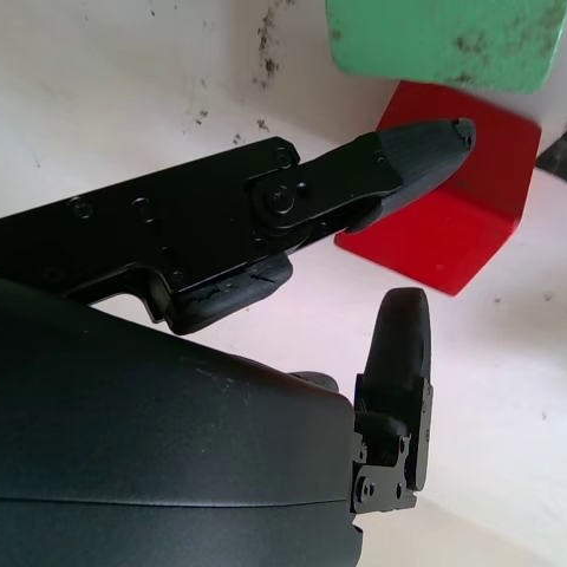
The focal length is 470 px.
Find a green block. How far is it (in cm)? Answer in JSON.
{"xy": [490, 44], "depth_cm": 9.2}
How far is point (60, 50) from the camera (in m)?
0.21
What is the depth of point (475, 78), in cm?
9.9
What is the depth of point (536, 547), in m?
0.65
